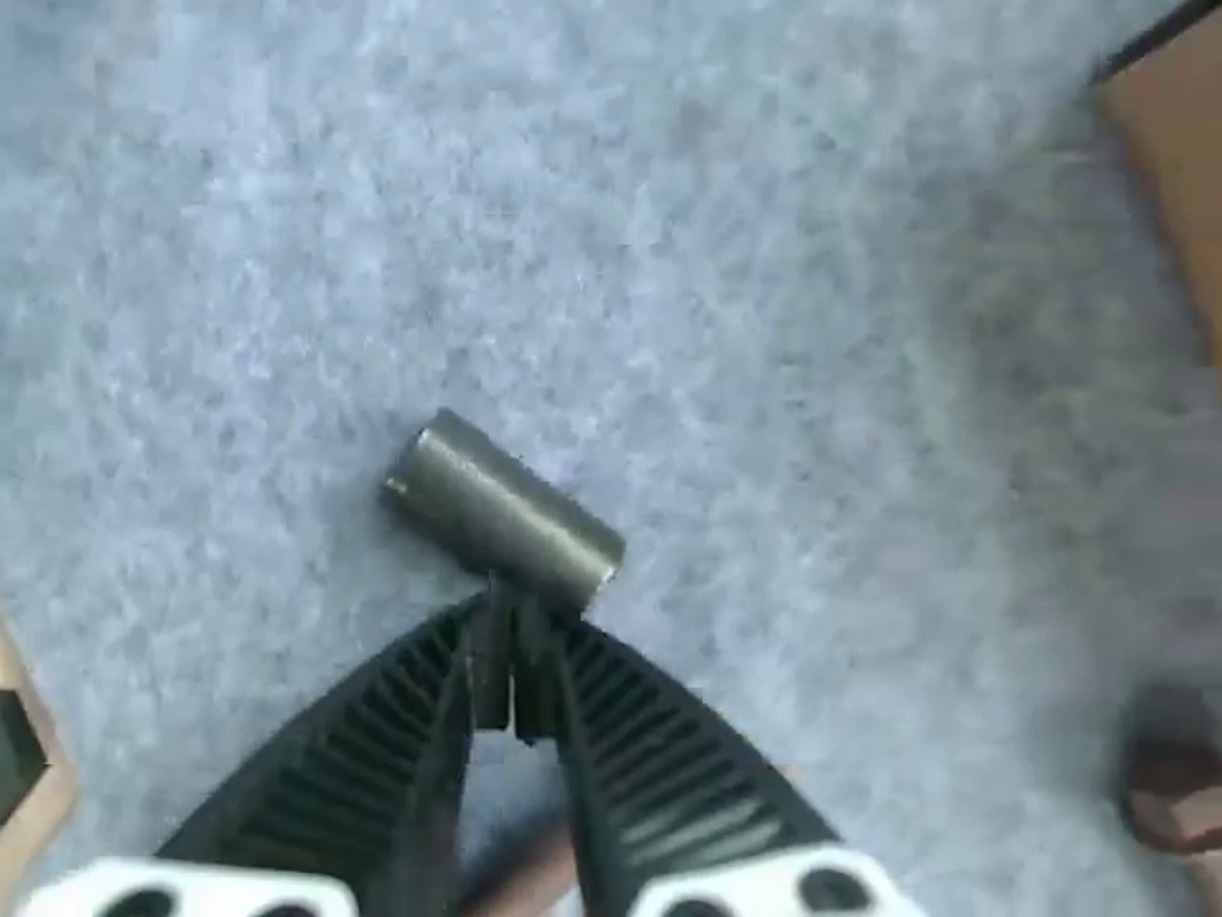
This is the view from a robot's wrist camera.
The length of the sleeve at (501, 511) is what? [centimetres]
approximately 3.4 cm
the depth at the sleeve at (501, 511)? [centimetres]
approximately 12.4 cm
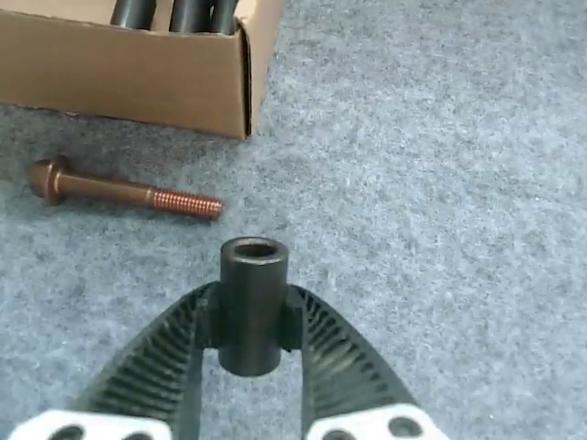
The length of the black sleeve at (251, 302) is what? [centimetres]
approximately 3.8 cm
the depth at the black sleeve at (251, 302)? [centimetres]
approximately 11.0 cm
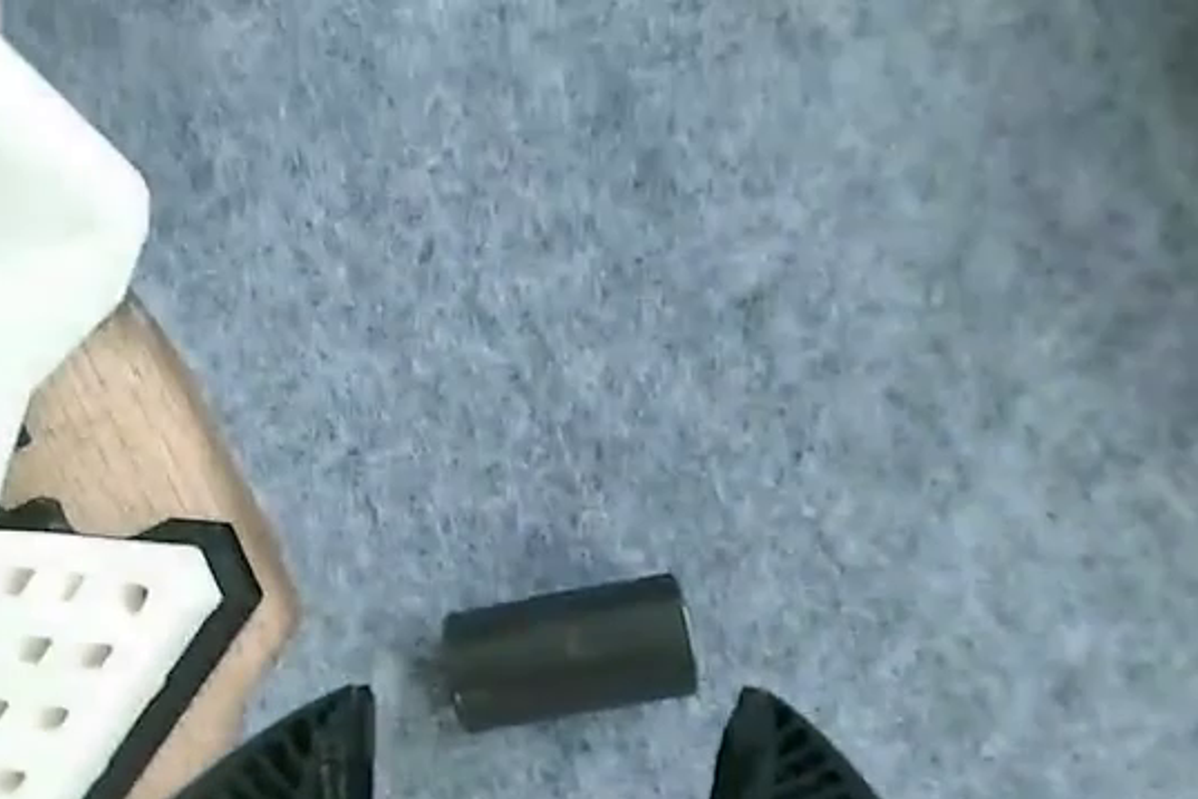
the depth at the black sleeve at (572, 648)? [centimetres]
approximately 13.8 cm
